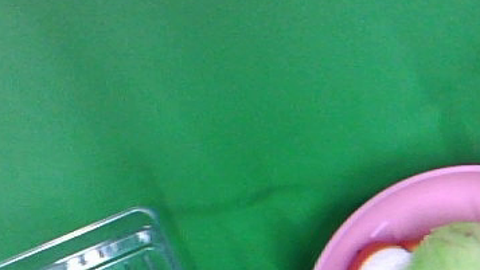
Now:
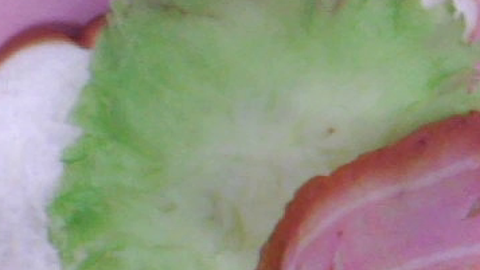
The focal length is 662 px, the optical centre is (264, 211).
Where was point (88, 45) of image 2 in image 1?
[410, 250]
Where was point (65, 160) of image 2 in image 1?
out of view
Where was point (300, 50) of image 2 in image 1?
out of view
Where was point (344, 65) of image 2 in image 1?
out of view
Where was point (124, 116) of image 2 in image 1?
out of view
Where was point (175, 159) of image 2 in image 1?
out of view
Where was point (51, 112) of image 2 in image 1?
out of view
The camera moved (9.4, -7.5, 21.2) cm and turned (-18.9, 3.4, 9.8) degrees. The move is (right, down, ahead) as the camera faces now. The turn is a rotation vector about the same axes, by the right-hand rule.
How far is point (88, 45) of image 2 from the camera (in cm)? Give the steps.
In image 1: (410, 250)
Lens distortion: small
Without the rotation = (410, 250) rotated by (18.9, -3.4, -9.8) degrees = (360, 6)
Parallax in x = 360 - 88 = 272 px
Pixels from centre = 360 - 264 = 96 px
Depth = (focal length * move right - pixels from centre * move ahead) / parallax = (662 * 9.4 - 96 * 21.2) / 272 = (6222.8 - 2035.2) / 272 = 4187.6 / 272 = 15.4 cm
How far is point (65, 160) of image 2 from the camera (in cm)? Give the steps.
In image 1: out of view, so can't triangulate
Depth by eye ≈ 16.0 cm
